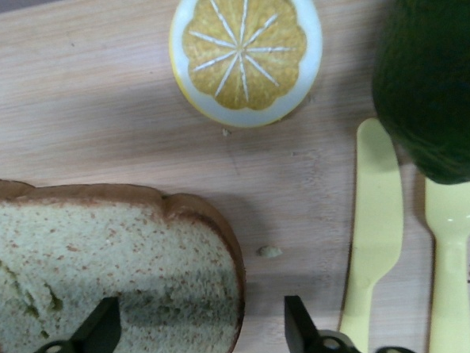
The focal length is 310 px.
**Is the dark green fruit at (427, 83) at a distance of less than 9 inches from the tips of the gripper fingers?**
Yes

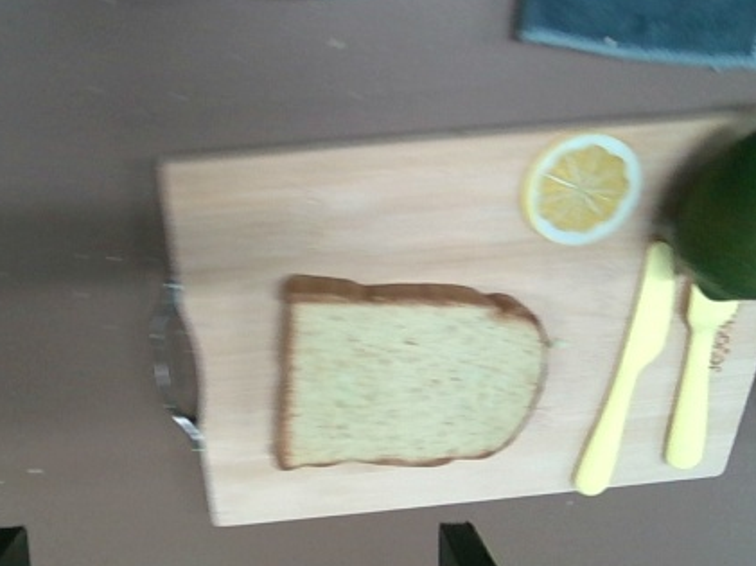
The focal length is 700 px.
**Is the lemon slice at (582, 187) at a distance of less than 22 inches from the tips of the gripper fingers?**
Yes

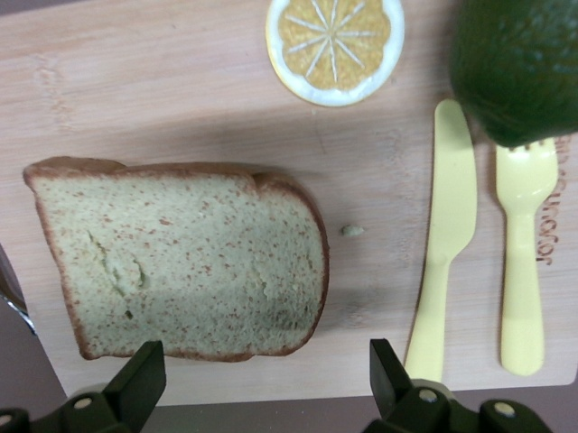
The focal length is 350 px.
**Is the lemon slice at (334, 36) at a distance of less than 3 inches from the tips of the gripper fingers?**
No

